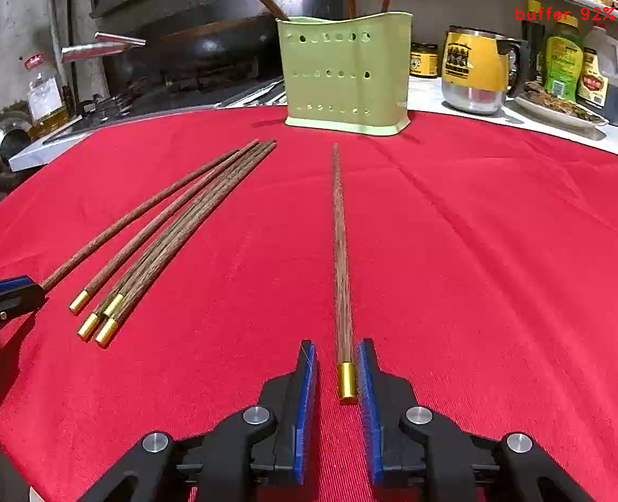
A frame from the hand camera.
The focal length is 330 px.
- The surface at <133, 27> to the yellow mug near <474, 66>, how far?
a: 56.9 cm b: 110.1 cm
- b
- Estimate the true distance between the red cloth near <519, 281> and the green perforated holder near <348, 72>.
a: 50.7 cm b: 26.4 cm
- b
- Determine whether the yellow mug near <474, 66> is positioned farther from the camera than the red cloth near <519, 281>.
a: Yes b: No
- a
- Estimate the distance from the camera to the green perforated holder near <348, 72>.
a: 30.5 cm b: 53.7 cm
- a
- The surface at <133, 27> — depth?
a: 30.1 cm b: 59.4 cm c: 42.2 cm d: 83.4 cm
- d
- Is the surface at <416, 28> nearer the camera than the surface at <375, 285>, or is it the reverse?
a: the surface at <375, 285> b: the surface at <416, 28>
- a
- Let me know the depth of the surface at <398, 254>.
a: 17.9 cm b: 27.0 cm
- a
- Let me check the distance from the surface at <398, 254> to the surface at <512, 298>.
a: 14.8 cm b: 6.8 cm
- b
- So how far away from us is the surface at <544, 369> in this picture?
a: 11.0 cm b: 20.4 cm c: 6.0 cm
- a
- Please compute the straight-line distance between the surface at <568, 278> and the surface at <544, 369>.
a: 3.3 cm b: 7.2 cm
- b
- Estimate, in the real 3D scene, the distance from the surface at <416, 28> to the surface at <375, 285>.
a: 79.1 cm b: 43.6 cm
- a
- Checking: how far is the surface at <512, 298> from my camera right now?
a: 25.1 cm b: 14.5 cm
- b
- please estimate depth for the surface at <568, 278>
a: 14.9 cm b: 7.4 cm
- a
